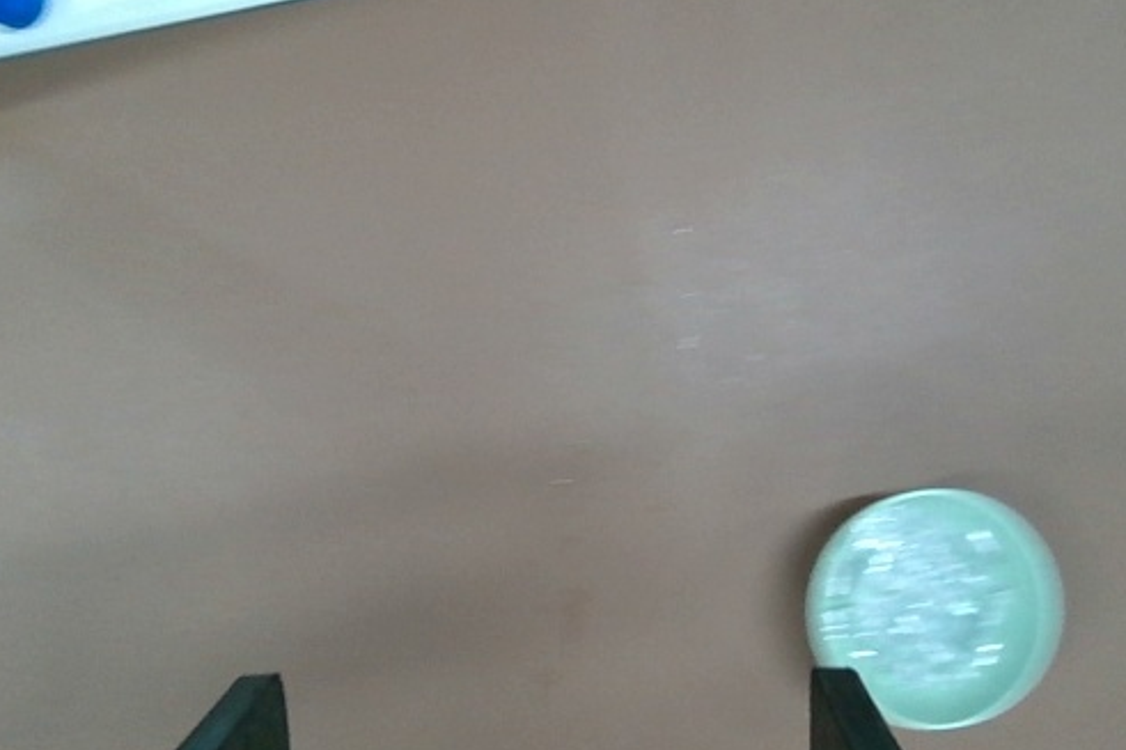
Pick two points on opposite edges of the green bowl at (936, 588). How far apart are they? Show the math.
Real size ≈ 13.5 cm
Opposite edges: (844, 526), (1034, 685)
Size in the image = sqrt((1034 - 844)^2 + (685 - 526)^2) = 248 px
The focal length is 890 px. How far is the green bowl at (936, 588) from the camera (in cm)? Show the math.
Depth = focal length * real size / size in the image = 890 * 13.5 / 248 = 48.4 cm
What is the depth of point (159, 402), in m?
0.555
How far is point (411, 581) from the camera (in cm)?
55.1
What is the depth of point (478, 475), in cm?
55.2
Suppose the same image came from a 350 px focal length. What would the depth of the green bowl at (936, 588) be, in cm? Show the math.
Depth = focal length * real size / size in the image = 350 * 13.5 / 248 = 19.1 cm
